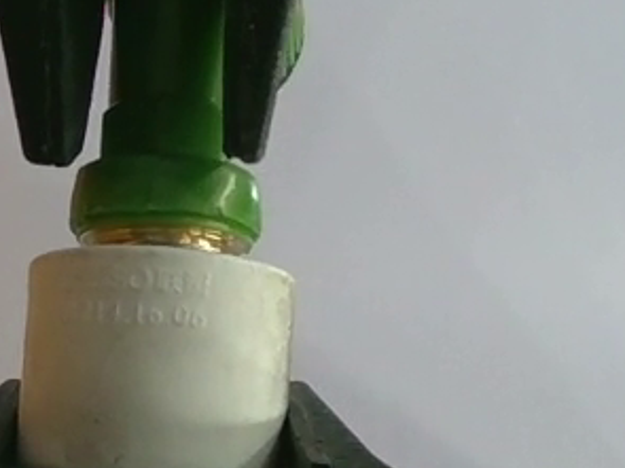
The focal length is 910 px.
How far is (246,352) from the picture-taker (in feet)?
0.389

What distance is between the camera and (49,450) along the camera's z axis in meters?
0.113

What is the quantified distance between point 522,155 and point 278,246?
224 mm

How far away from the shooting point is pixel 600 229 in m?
0.837

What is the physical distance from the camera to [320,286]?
76.2cm

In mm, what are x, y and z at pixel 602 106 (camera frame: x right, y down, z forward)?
(243, -107, 820)

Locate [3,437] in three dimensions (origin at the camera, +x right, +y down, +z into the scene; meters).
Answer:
(-0.042, 0.027, 0.117)

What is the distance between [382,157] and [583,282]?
0.733 ft

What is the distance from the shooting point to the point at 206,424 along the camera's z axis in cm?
11.4

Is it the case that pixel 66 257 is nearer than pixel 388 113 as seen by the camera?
Yes

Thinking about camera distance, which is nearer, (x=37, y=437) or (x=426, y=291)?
(x=37, y=437)

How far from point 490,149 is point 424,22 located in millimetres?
120

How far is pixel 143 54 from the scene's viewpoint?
0.122m

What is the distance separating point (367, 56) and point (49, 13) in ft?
2.138

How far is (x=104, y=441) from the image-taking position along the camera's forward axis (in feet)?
0.364

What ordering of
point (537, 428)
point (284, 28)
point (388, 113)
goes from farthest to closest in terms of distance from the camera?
1. point (537, 428)
2. point (388, 113)
3. point (284, 28)

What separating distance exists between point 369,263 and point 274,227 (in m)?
0.089

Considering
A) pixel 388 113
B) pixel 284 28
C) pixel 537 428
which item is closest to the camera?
pixel 284 28

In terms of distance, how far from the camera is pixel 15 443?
125 mm

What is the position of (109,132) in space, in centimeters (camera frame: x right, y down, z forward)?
(-2.8, -1.4, 12.4)

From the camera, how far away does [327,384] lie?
777mm

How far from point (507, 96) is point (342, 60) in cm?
14.8
